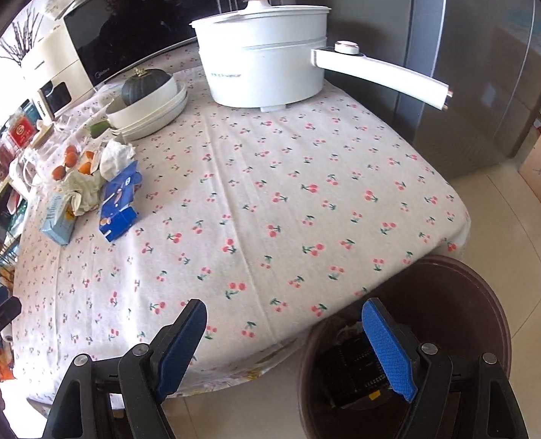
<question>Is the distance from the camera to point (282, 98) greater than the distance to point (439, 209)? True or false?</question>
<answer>True.</answer>
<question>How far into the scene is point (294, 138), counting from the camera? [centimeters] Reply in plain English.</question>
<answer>30.5 cm from the camera.</answer>
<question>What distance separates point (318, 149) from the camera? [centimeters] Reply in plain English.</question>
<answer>Maybe 28.6 cm.</answer>
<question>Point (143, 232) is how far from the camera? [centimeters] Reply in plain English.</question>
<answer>It's roughly 24.2 cm from the lens.</answer>
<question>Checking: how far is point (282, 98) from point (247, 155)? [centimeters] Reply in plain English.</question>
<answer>About 12.9 cm apart.</answer>
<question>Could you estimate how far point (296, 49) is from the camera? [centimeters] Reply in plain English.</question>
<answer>Maybe 27.4 cm.</answer>
